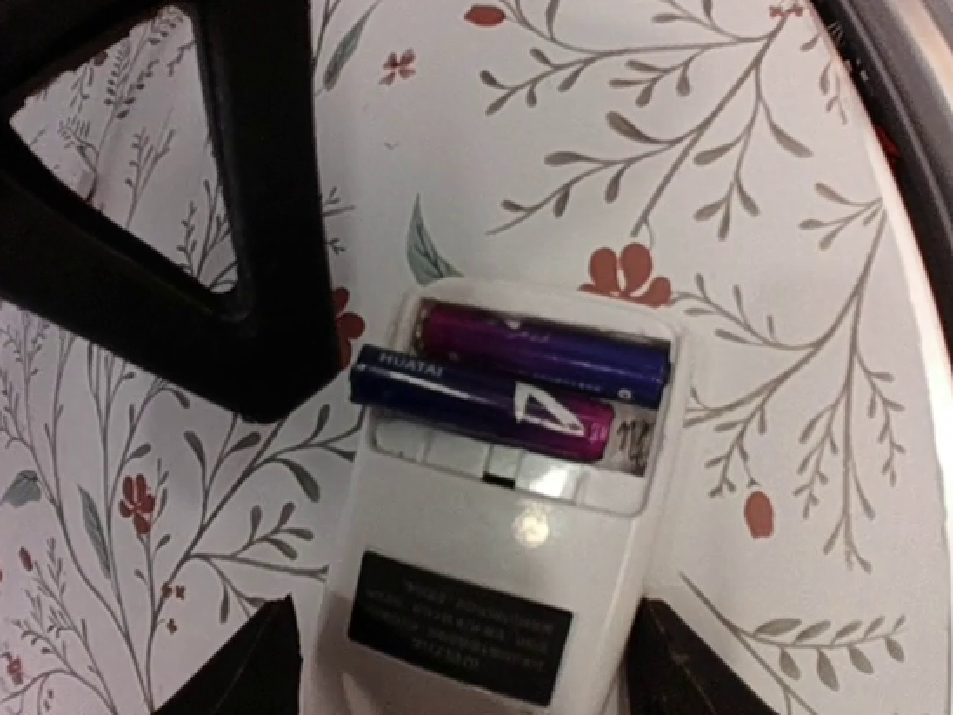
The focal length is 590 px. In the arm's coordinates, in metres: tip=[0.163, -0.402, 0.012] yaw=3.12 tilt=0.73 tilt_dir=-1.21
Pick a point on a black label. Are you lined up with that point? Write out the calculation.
Black label: at (470, 634)
Going straight down, the gripper lands at: (464, 631)
Error right in the image ≈ 0.003 m
Error up in the image ≈ 0.002 m
Image right, in the arm's axes = (cos(yaw), sin(yaw)) = (cos(3.12), sin(3.12)) = (-1.000, 0.022)
Image up, in the arm's axes = (-sin(yaw), cos(yaw)) = (-0.022, -1.000)
Move = error right * image right + error up * image up = 0.003 * (-1.000, 0.022) + 0.002 * (-0.022, -1.000) = (-0.003, -0.002) m
Target = tip + move = (0.163, -0.402) + (-0.003, -0.002) = (0.160, -0.404) m
Length of the move = sqrt((-0.003)^2 + (-0.002)^2) = 0.004 m
Lined up (within 0.02 m)? 0.004 < 0.02, so yes
